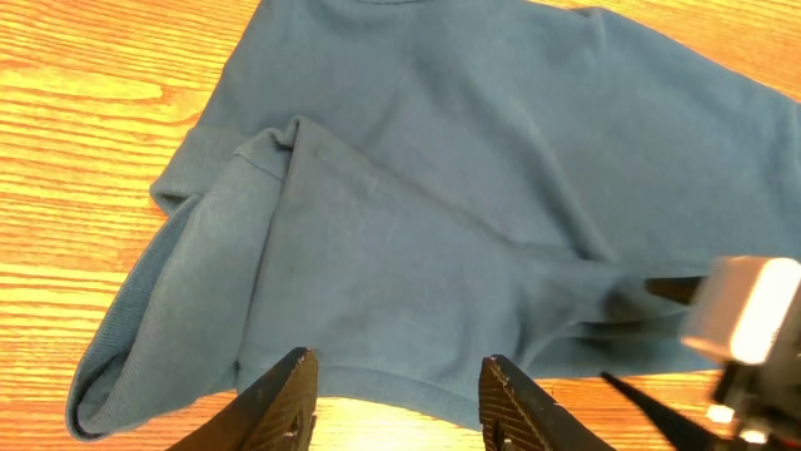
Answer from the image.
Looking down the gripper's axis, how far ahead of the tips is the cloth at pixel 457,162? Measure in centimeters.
~22.7 cm
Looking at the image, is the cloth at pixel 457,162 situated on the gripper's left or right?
right
